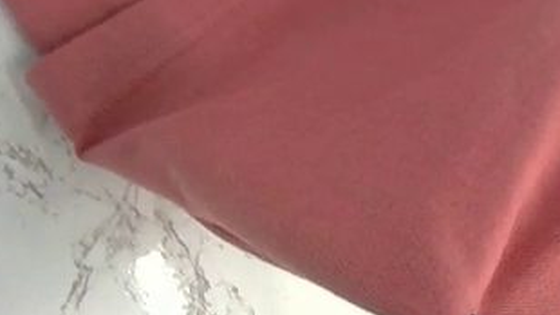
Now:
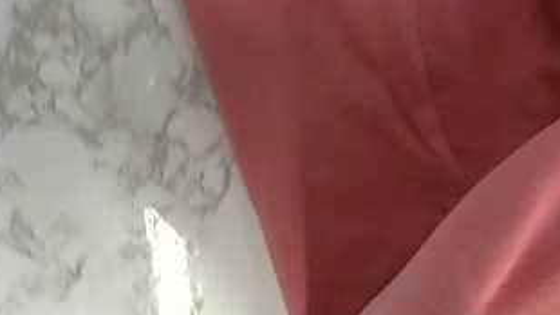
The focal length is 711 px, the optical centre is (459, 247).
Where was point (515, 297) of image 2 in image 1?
moved
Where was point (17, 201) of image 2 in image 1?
out of view
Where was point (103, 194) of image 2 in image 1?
out of view
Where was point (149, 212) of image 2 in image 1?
out of view
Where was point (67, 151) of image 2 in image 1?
out of view
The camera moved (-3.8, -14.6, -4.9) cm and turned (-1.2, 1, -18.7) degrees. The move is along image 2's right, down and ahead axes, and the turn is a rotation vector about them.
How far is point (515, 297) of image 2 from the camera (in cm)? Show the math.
In image 1: it moved, so can't triangulate
Estimated depth ≈ 15.2 cm
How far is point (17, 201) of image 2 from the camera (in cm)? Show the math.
In image 1: out of view, so can't triangulate
Estimated depth ≈ 19.3 cm
